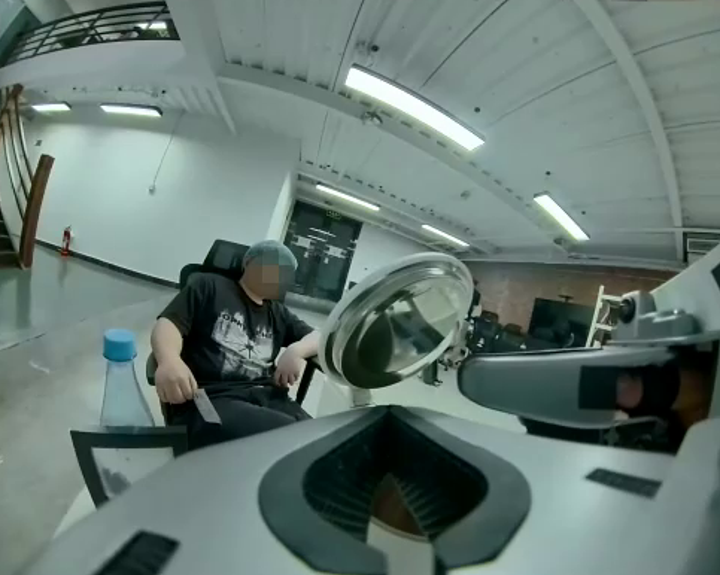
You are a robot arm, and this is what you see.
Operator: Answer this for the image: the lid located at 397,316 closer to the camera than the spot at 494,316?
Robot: Yes.
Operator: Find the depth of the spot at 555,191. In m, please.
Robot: 2.086 metres.
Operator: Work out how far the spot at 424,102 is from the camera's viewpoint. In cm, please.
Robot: 132.8 centimetres.
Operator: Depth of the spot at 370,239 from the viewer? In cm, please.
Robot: 481.6 centimetres.
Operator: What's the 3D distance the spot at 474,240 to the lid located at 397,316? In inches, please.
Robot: 207.2 inches.
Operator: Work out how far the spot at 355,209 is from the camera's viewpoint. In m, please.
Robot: 4.572 metres.
